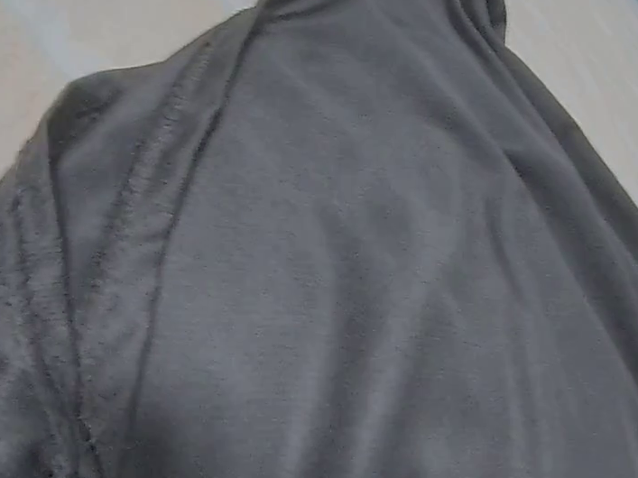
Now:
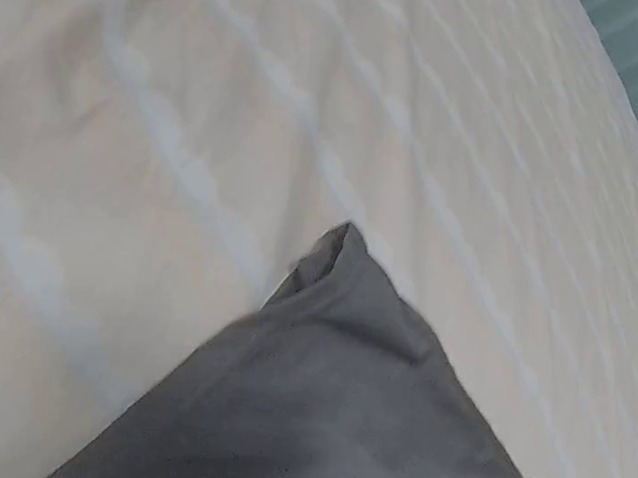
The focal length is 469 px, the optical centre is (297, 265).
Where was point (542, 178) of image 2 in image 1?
[574, 20]
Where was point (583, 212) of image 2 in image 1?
[621, 63]
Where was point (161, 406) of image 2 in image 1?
[279, 10]
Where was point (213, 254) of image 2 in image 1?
out of view
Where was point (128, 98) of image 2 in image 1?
out of view
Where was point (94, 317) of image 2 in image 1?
out of view
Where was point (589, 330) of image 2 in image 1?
out of view
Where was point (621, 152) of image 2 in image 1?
out of view
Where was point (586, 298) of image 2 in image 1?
out of view
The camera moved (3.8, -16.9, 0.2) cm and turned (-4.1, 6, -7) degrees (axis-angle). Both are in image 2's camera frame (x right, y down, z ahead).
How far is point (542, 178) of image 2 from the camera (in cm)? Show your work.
In image 1: (574, 20)
Lens distortion: too large to triangulate
Estimated depth ≈ 42.8 cm
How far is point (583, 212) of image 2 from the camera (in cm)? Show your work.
In image 1: (621, 63)
Lens distortion: too large to triangulate
Estimated depth ≈ 48.6 cm
